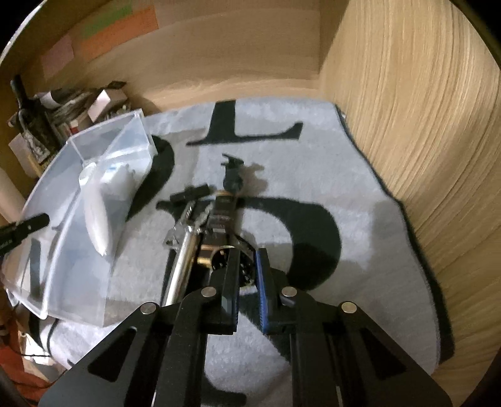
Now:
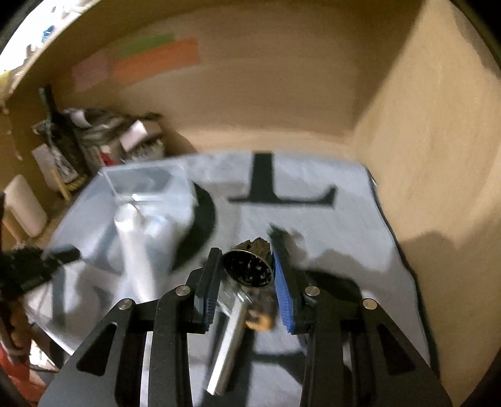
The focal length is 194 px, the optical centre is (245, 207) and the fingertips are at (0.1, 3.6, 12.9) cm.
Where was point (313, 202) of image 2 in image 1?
[276, 137]
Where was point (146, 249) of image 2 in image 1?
[104, 199]
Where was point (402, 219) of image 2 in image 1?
[375, 145]
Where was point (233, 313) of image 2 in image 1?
[183, 246]
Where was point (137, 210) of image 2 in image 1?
[98, 166]
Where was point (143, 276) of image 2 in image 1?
[100, 225]
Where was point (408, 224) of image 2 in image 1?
[382, 149]
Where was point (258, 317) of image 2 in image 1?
[209, 250]
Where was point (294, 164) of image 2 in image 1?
[257, 106]
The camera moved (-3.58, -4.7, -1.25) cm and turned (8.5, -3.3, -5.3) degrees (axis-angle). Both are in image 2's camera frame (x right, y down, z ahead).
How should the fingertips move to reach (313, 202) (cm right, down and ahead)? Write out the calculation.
Same point in image 1: (276, 137)
Lens distortion: too large to triangulate
Depth by eye ≈ 27.4 cm
Right of the camera ≈ 10.0 cm
Down from the camera ≈ -0.7 cm
From the fingertips = (right, down, depth) - fingertips = (10.0, -0.7, 27.4) - (0.1, 3.6, 12.9) = (9.9, -4.3, 14.5) cm
Between the fingers? no
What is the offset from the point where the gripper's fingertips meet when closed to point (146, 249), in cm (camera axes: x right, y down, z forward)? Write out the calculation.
Same point in image 1: (104, 199)
Lens distortion: too large to triangulate
Depth by eye ≈ 20.2 cm
Right of the camera ≈ -11.7 cm
Down from the camera ≈ 4.9 cm
From the fingertips = (right, down, depth) - fingertips = (-11.7, 4.9, 20.2) - (0.1, 3.6, 12.9) = (-11.8, 1.3, 7.3) cm
Between the fingers? no
